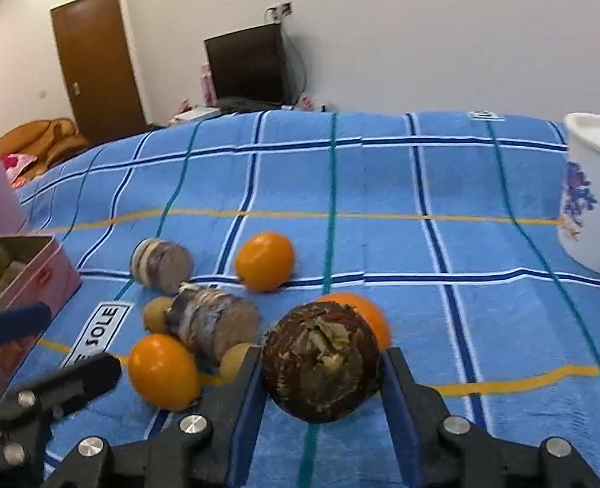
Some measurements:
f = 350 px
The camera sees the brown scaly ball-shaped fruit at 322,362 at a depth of 0.10 metres.
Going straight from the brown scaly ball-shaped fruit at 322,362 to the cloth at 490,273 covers 0.16 metres.
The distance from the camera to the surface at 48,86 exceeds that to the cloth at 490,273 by 2.81 metres.
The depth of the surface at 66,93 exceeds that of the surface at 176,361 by 3.03 metres.
